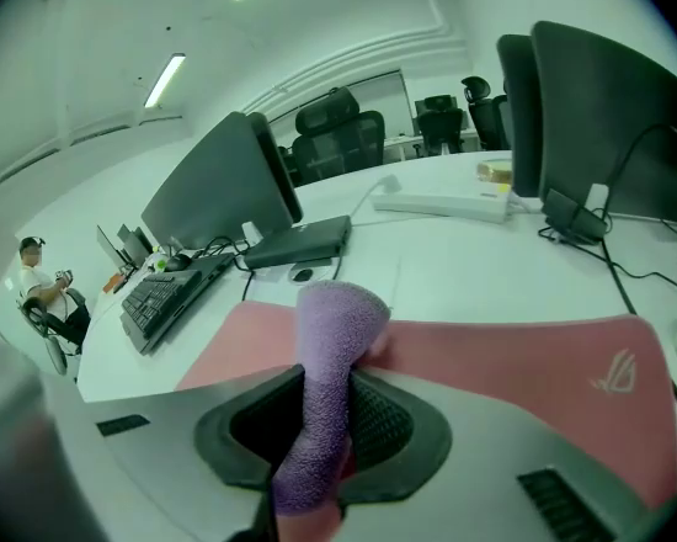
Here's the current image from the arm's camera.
Of the purple cloth at (328, 366) and the spot at (264, 317), the camera is closer to the purple cloth at (328, 366).
The spot at (246, 313) has a depth from the camera of 0.21 m.
Between the spot at (347, 113) and the spot at (218, 266), the greater distance from the camera belongs to the spot at (347, 113).
From the lens, the spot at (220, 311) is about 0.24 m away.
Relative to the camera, the spot at (341, 298) sits at a depth of 0.11 m.
